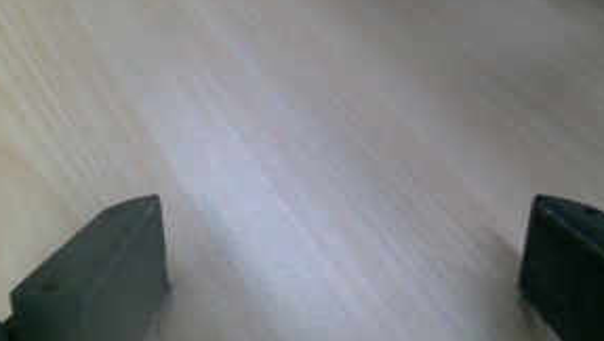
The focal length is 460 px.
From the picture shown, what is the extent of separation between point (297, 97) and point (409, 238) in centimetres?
5.1

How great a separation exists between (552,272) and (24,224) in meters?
0.117

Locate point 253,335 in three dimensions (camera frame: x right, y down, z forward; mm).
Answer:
(-10, 36, 97)

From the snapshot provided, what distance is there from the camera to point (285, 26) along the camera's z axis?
0.482ft

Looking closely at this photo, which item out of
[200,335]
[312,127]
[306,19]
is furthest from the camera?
[306,19]

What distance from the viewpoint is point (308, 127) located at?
0.126 meters

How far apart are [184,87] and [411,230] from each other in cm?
7.6

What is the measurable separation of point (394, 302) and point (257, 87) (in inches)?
2.81

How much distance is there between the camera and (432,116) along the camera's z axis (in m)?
0.127

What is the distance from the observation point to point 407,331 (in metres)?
0.097

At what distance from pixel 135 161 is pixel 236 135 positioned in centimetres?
2.7

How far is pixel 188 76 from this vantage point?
136mm

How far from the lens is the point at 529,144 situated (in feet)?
0.398

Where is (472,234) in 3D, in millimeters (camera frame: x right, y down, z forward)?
(41, 15, 108)

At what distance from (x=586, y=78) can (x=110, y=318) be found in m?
0.137

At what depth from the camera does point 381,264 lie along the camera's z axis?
0.344 feet

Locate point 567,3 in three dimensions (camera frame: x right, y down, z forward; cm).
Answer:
(8.6, -5.4, 14.9)

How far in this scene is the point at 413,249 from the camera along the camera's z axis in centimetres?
10.6

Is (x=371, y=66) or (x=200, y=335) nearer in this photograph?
(x=200, y=335)

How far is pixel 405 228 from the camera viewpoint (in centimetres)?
10.9

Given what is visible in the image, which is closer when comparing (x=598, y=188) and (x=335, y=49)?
(x=598, y=188)

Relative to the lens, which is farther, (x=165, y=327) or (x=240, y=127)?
(x=240, y=127)

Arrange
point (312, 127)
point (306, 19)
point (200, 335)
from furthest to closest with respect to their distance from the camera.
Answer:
point (306, 19) → point (312, 127) → point (200, 335)
